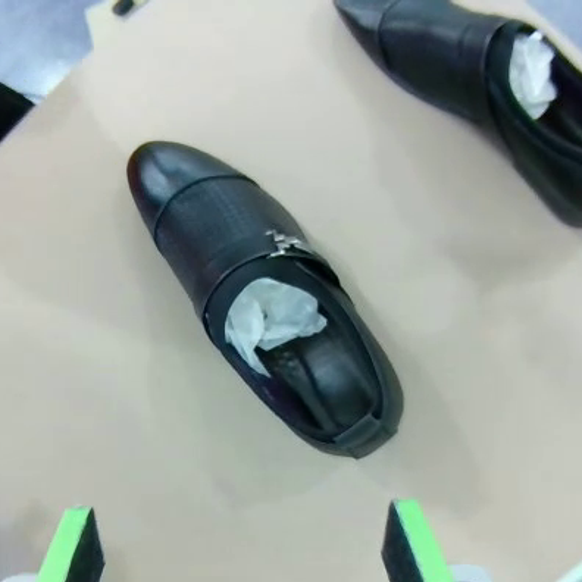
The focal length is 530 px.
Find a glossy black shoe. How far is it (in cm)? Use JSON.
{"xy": [221, 231], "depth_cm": 32.5}
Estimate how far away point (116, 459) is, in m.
0.417
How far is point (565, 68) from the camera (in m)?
0.257
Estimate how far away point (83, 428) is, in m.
0.425
